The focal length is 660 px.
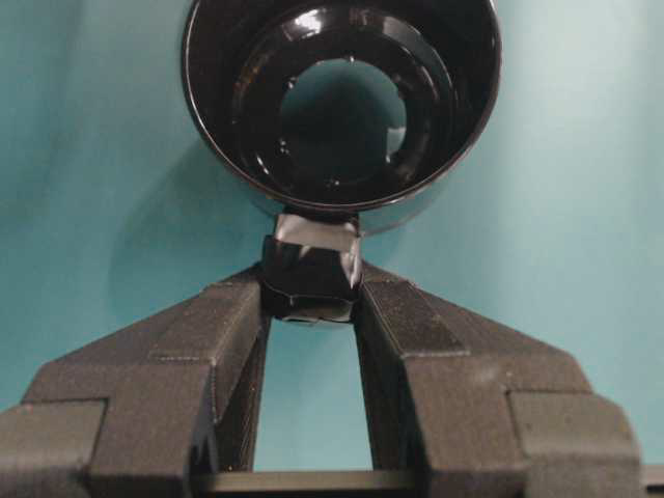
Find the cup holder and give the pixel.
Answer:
[341, 104]

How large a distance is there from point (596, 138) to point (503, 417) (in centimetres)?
15.9

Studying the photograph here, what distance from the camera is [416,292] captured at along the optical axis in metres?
0.133

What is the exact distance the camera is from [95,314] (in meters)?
0.199

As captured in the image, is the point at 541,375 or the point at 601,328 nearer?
the point at 541,375

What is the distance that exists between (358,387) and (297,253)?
0.082m

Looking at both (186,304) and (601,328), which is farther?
(601,328)

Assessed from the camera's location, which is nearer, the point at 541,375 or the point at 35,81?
the point at 541,375

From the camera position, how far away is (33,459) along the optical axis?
0.237 ft

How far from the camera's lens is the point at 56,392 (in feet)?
0.286

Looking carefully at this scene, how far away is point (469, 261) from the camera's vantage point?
20.8cm

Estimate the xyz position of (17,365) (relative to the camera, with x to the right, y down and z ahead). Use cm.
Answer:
(-9.0, 3.6, 19.5)

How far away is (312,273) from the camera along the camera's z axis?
5.05 inches

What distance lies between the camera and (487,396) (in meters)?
0.089

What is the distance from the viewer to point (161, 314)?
0.118 meters

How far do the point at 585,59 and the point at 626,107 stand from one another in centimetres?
2.1

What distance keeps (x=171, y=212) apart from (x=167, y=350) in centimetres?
11.3

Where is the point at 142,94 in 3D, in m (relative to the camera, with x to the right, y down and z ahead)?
(-0.058, -0.049, 0.215)
